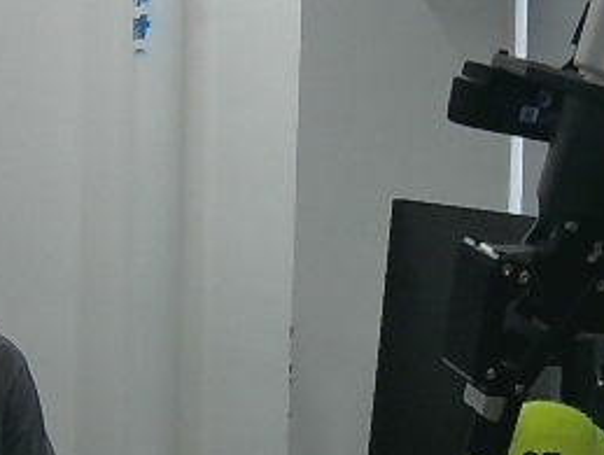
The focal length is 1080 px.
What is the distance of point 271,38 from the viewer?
2.484 metres

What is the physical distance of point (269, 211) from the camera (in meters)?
2.463

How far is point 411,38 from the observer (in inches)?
104.84

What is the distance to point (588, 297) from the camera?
0.459 meters

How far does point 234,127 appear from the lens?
255.5 cm

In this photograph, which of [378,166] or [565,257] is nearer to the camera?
[565,257]

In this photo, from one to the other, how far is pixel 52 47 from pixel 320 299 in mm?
937

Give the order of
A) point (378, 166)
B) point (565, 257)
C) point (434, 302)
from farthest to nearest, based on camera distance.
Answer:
point (378, 166)
point (434, 302)
point (565, 257)

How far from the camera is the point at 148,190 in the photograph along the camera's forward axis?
2619mm

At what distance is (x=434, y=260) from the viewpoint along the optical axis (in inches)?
41.11

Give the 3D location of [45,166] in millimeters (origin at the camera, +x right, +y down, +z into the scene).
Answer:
(-629, -146, 2741)

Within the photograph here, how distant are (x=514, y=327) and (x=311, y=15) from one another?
6.786 ft

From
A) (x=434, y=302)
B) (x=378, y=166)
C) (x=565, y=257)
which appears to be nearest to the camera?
(x=565, y=257)

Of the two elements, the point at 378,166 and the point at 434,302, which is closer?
the point at 434,302

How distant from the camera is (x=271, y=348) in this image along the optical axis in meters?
2.435

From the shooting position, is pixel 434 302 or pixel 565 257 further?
pixel 434 302

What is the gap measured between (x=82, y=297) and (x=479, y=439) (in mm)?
2407

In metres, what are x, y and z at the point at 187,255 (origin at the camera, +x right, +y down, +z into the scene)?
(-0.275, 0.069, 2.650)

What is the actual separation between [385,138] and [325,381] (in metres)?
0.597

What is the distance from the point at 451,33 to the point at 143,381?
1.153 m

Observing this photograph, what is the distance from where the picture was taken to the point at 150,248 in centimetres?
261.2

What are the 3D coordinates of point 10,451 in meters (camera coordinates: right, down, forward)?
(-0.423, 0.326, 1.584)

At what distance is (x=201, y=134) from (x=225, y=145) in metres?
0.085
